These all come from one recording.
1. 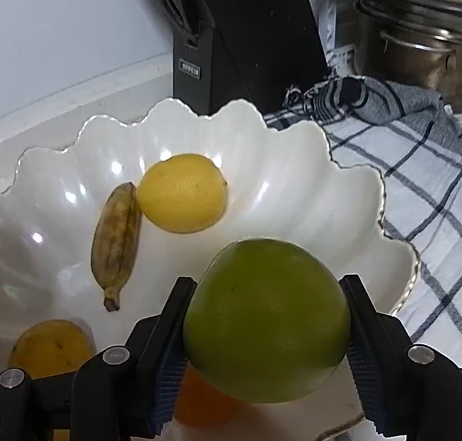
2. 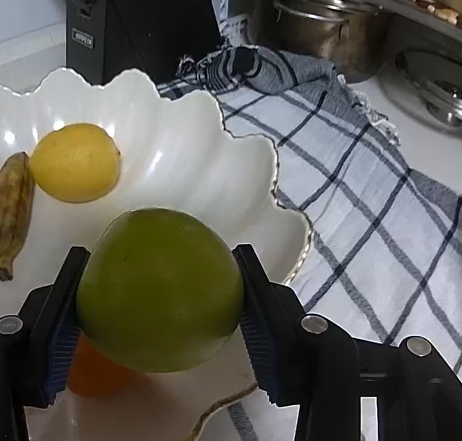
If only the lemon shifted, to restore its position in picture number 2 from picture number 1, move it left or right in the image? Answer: left
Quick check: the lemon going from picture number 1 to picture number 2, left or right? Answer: left
